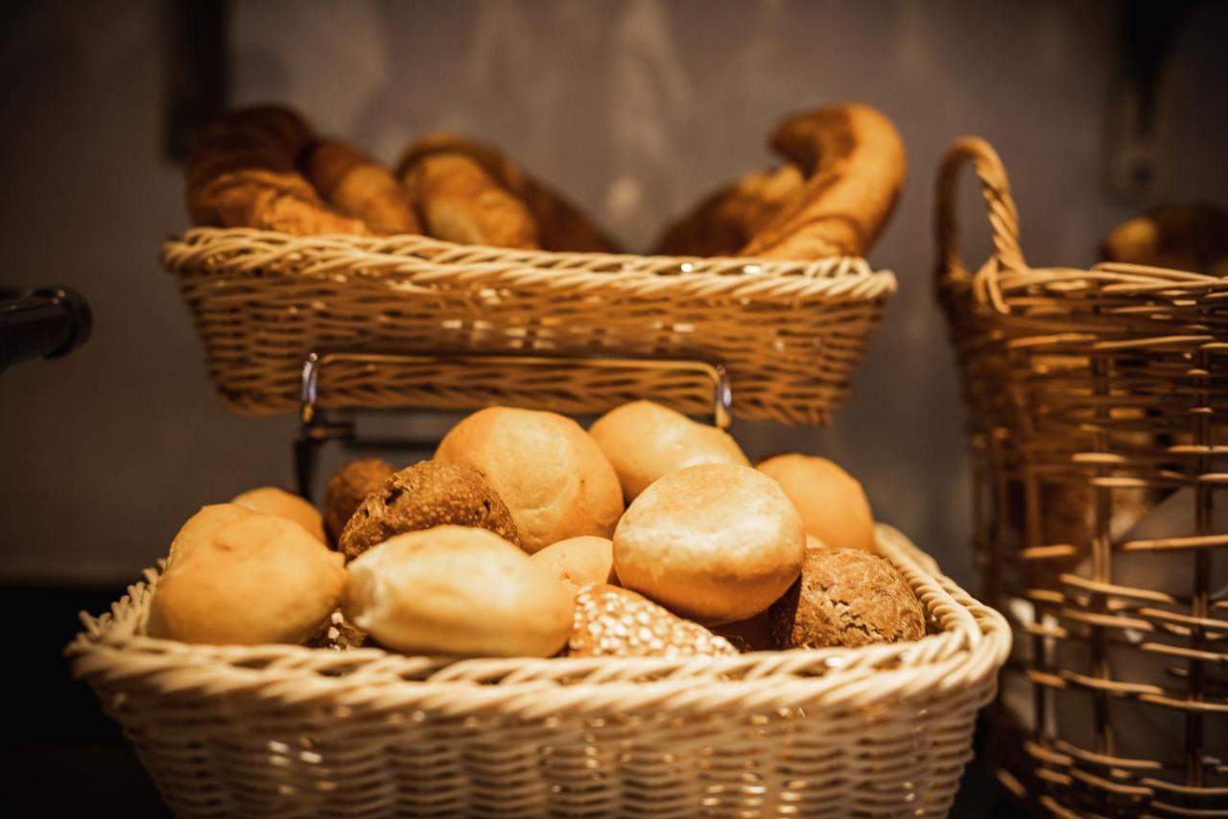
The camera is separated from the wicker basket at x=521, y=316 by 0.728 m.
The real-world distance between the wicker basket at x=521, y=316 and the round bread roll at x=457, y=595 is approximately 0.255 m.
The distance from the dark whole grain roll at x=426, y=507 to the brown wicker basket at x=554, y=726 is 0.130 m.
A string stretched from pixel x=329, y=582 to pixel x=291, y=299 would measure 0.227 m.
The camera's distance to pixel x=900, y=620 comes out to 0.582 m.
